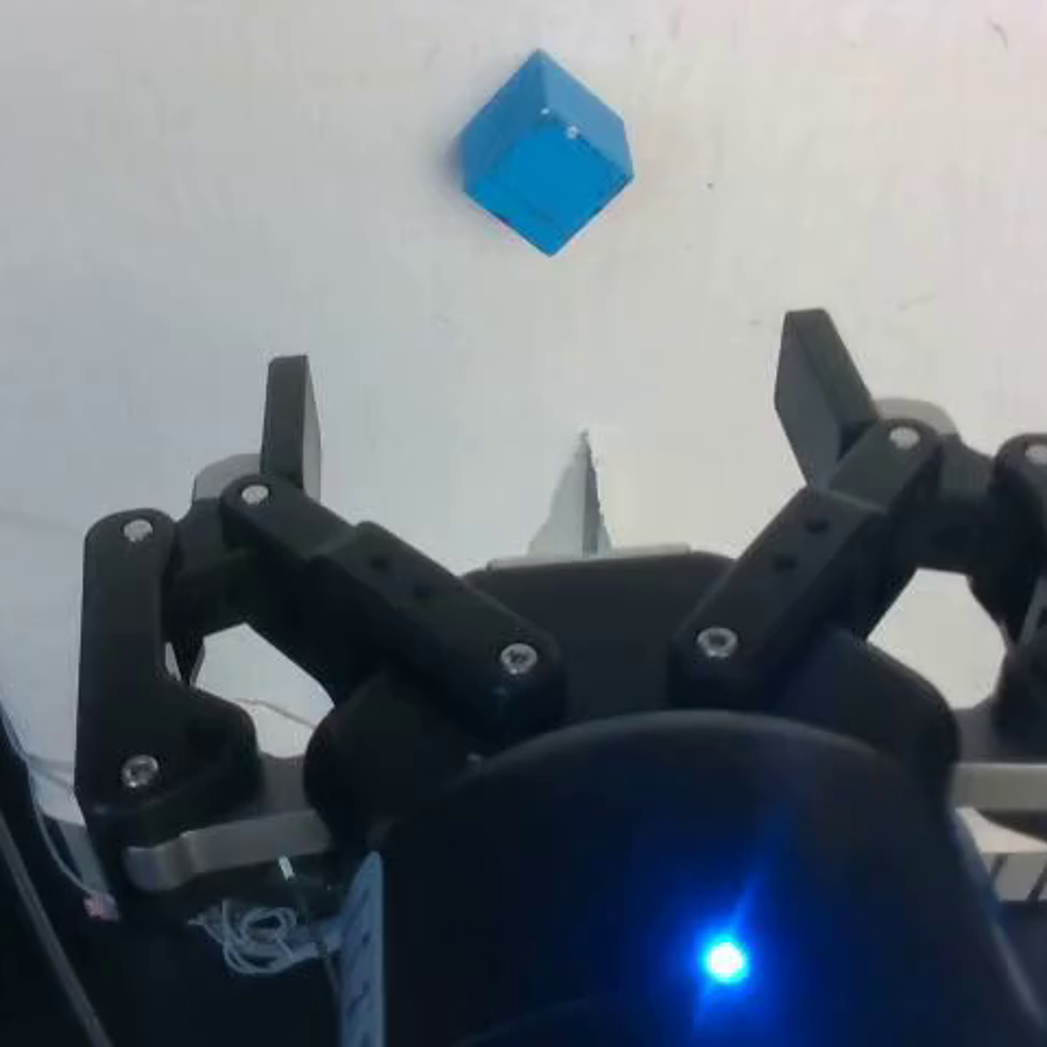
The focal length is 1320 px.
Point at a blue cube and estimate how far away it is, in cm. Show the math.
Position in the image: (546, 158)
Opposite edges: (486, 104), (600, 206)
Size in the image = √((600 - 486)² + (206 - 104)²) = 153 px
Physical size ≈ 6.6 cm
Distance from the camera = focal length × physical size / size in the image = 1320 × 6.6 / 153 = 56.9 cm
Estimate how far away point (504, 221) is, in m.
0.546
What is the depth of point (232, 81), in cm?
55.8
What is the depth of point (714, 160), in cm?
58.0
